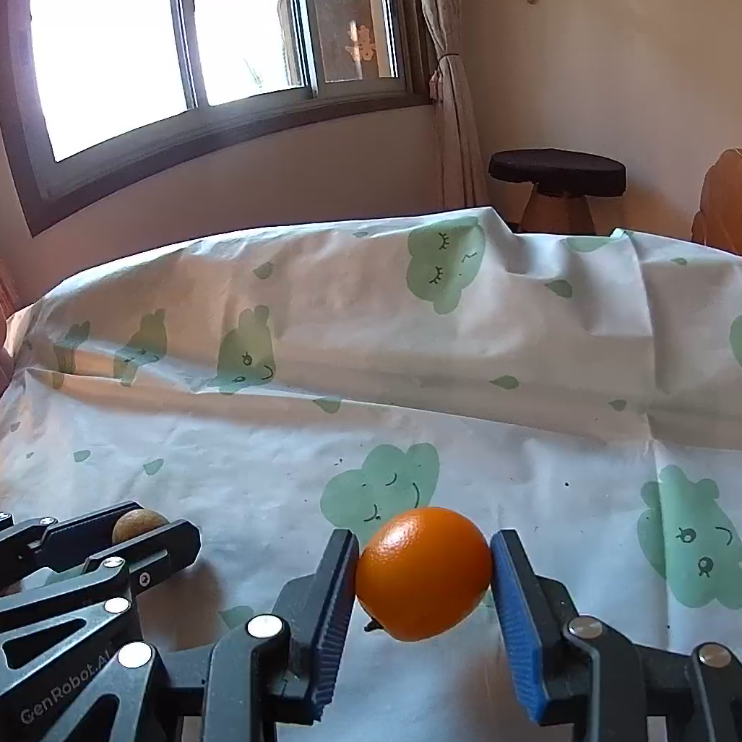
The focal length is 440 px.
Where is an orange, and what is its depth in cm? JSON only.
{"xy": [425, 570], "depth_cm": 10.5}
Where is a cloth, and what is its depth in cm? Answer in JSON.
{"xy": [686, 427], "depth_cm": 18.0}
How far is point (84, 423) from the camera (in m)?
0.232
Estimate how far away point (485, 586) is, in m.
0.111
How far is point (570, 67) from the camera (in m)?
1.516
